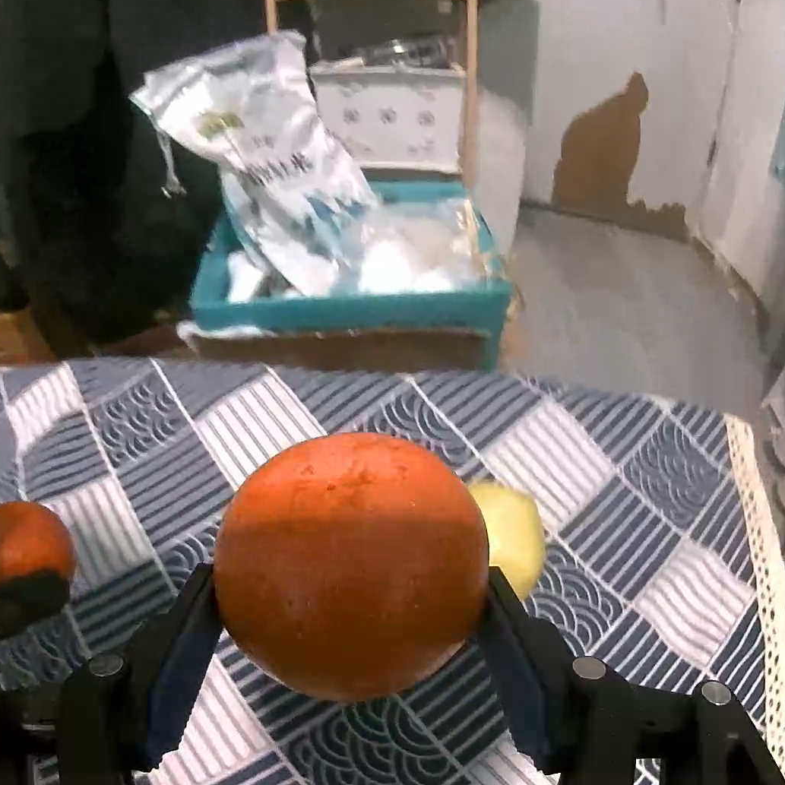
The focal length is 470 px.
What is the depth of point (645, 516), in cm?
28.0
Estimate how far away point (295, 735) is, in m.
0.225
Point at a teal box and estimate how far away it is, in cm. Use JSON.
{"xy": [478, 308], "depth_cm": 46.7}
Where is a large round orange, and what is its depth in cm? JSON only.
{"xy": [351, 552], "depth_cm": 8.8}
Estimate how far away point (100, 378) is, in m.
0.361
